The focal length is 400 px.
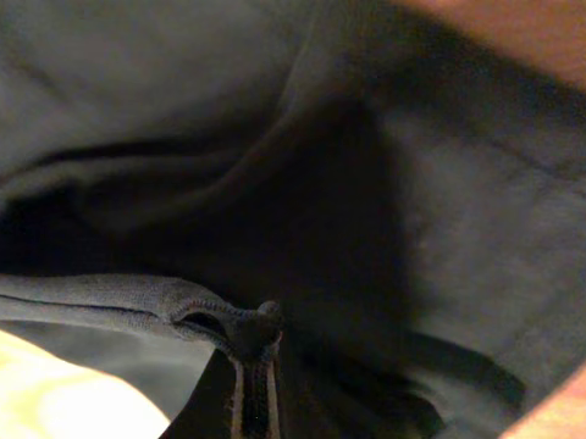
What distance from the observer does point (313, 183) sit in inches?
7.41

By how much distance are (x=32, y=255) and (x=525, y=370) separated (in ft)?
0.86

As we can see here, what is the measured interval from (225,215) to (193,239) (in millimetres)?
22

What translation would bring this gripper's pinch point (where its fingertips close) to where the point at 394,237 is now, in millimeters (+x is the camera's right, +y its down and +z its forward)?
(55, -26, 91)

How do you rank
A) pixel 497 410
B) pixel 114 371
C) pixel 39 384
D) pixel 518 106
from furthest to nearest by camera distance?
pixel 39 384
pixel 114 371
pixel 497 410
pixel 518 106

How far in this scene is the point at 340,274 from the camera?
192 millimetres

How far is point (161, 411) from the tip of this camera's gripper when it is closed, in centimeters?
17.7

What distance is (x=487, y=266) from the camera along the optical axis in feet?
0.59

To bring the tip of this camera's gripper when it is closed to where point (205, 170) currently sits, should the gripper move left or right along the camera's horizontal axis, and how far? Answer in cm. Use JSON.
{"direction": "left", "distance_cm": 3.4}

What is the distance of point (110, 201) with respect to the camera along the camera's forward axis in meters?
0.20

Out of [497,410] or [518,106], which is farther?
[497,410]

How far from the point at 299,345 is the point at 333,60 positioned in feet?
0.44

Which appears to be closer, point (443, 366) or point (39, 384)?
point (443, 366)

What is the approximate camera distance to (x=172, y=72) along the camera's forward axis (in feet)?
0.61

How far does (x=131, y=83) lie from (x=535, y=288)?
0.680 ft

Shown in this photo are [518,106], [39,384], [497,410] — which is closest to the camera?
[518,106]

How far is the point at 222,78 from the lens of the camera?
182 millimetres

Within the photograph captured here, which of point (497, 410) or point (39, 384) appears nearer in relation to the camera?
point (497, 410)

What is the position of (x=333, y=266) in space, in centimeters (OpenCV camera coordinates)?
(1.9, 2.2, 19.2)

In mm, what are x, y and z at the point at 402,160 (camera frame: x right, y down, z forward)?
(48, -26, 180)

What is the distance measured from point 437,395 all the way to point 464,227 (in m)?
0.08

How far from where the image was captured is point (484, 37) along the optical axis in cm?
16.3

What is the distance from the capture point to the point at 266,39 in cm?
17.5

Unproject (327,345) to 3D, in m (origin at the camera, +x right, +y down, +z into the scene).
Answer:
(0.017, 0.062, 0.198)

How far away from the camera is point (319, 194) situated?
0.19 metres

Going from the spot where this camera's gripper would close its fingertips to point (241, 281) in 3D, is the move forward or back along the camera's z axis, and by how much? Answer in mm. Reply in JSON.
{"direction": "forward", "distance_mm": 104}

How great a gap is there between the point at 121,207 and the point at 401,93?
0.15 m
